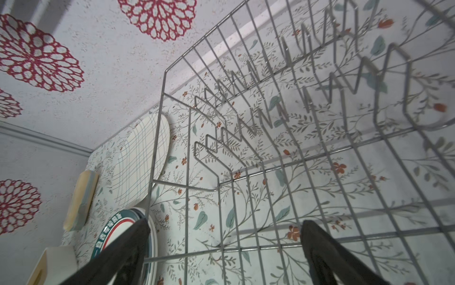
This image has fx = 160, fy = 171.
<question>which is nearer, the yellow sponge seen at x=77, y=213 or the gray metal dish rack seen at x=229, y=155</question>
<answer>The gray metal dish rack</answer>
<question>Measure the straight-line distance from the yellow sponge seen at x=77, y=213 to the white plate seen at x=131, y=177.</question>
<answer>0.228 m</answer>
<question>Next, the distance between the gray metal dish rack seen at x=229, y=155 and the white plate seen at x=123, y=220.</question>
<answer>0.275 m</answer>
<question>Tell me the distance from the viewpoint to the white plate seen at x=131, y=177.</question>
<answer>0.456 m</answer>
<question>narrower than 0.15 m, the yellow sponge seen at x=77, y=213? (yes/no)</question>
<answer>Yes</answer>
